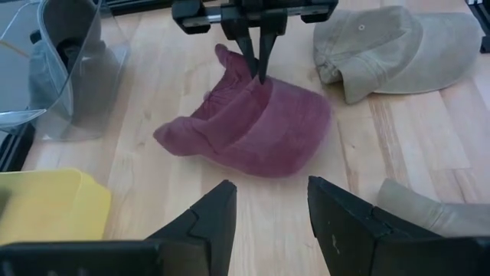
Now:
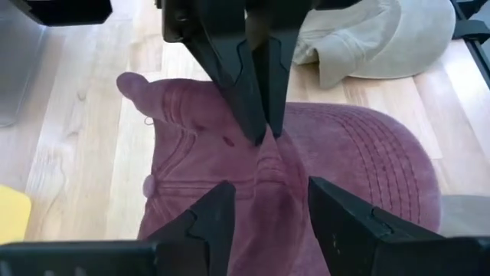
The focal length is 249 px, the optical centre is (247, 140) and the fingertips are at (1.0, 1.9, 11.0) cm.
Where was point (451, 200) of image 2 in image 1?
[476, 207]
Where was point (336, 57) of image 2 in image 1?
[358, 76]
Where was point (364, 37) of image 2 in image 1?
[385, 58]
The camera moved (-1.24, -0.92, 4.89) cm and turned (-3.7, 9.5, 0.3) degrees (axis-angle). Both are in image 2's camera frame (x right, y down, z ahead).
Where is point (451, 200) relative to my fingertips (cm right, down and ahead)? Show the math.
Match in image 1: (476, 207)
Lens distortion: small
Without the rotation = (476, 207) rotated by (3.7, -9.5, -0.3) degrees = (407, 182)
Shift in x = 407 − 451 = -44 px
Pixels from centre = 407 − 247 = 160 px
Depth = (focal length × move right − pixels from centre × move ahead) ÷ shift = (249 × (-1.24) − 160 × 4.89) ÷ (-44) = (-308.76 − 782.4) ÷ (-44) = -1091.16 ÷ (-44) = 24.8 cm
Right of the camera ≈ 20.7 cm
Down from the camera ≈ 6.0 cm
From the fingertips = (right, down, depth) − fingertips = (20.7, 6.0, 24.8) − (1.0, 1.9, 11.0) = (19.7, 4.1, 13.8) cm
If I closed now, would that point be between the fingertips? no
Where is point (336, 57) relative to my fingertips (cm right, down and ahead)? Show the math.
Match in image 1: (358, 76)
Lens distortion: small
Without the rotation = (358, 76) rotated by (3.7, -9.5, -0.3) degrees = (313, 62)
Shift in x = 313 − 336 = -23 px
Pixels from centre = 313 − 247 = 66 px
Depth = (focal length × move right − pixels from centre × move ahead) ÷ shift = (249 × (-1.24) − 66 × 4.89) ÷ (-23) = (-308.76 − 322.74) ÷ (-23) = -631.5 ÷ (-23) = 27.5 cm
Right of the camera ≈ 10.0 cm
Down from the camera ≈ -9.2 cm
From the fingertips = (right, down, depth) − fingertips = (10.0, -9.2, 27.5) − (1.0, 1.9, 11.0) = (9.0, -11.1, 16.5) cm
If I closed now, would that point be between the fingertips? no
